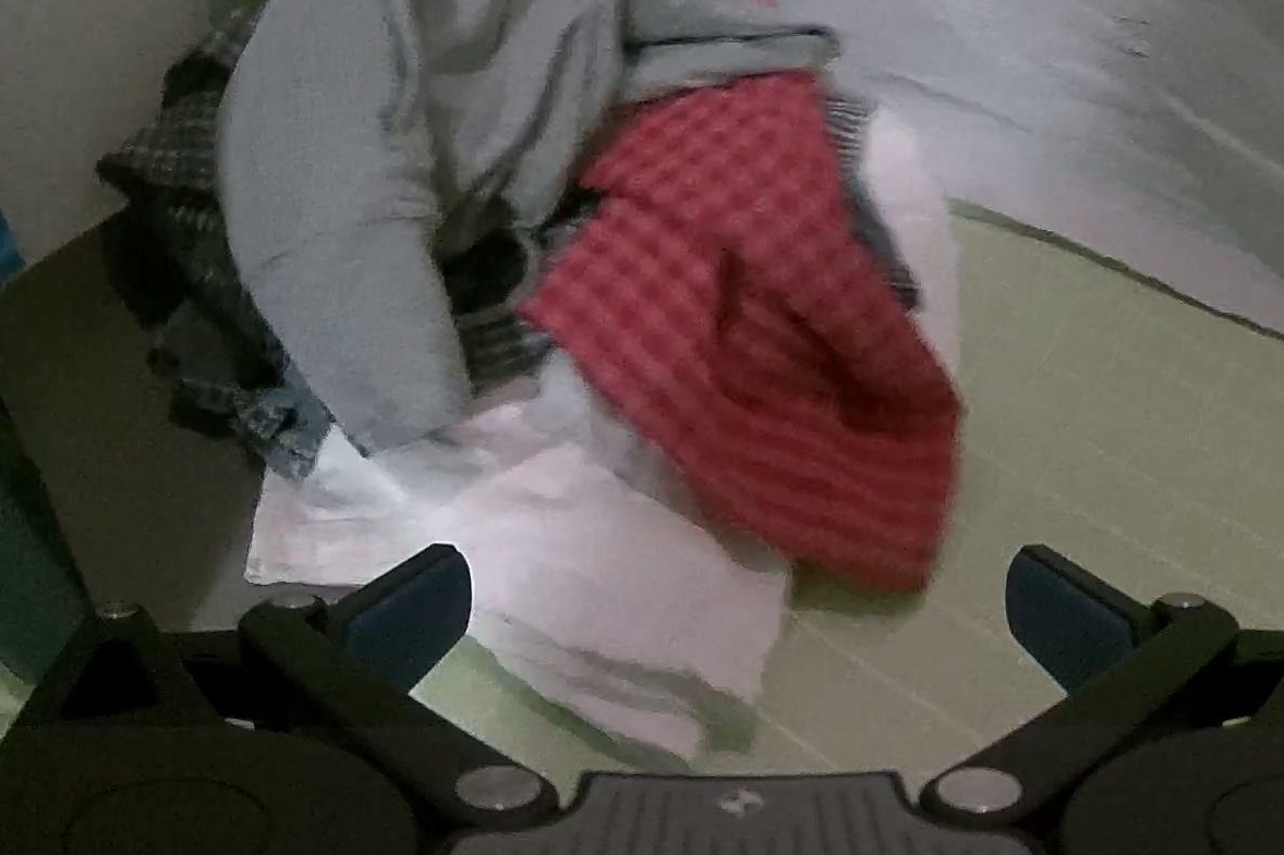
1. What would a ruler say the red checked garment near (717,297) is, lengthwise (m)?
I'd guess 0.225 m.
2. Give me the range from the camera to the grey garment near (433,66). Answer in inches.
Approximately 13.2 in.
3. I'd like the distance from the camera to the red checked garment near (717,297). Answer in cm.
Depth: 32.6 cm.
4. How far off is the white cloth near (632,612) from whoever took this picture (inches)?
Around 11.8 in.
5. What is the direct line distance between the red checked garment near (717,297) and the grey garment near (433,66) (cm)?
16.8 cm or so.
